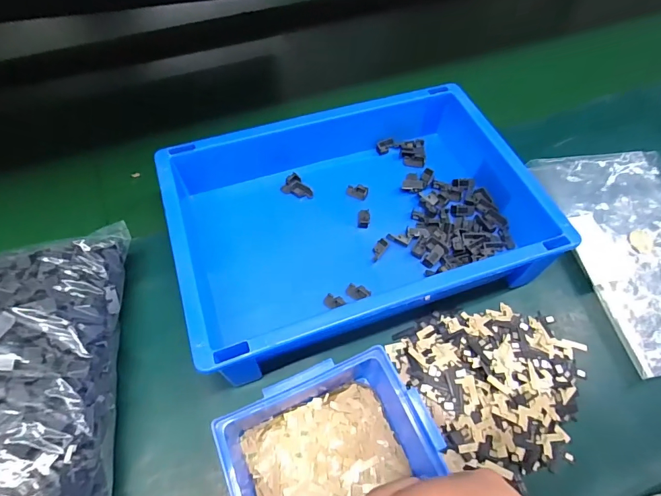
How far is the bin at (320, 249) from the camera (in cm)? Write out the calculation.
Edges: (186, 332), (577, 233)
Real size ≈ 36.8 cm
Size in the image = √((577 − 186)² + (332 − 233)²) = 403 px
Focal length ≈ 400 px
Distance from the camera = focal length × real size / size in the image = 400 × 36.8 / 403 = 36.5 cm
